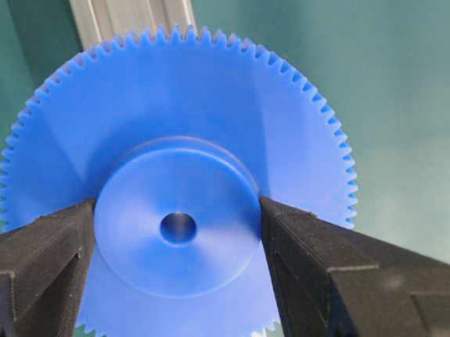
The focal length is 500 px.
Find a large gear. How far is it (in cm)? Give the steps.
Position in the image: (178, 128)
Opposite edges: (94, 253), (309, 83)
Size in pixels = √((309 - 94)² + (253 - 83)²) = 274 px
True size ≈ 9.0 cm
Distance from the camera = focal length · true size / size in pixels = 500 · 9.0 / 274 = 16.4 cm
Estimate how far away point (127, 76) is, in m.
0.154
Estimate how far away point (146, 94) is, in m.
0.156
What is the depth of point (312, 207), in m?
0.170
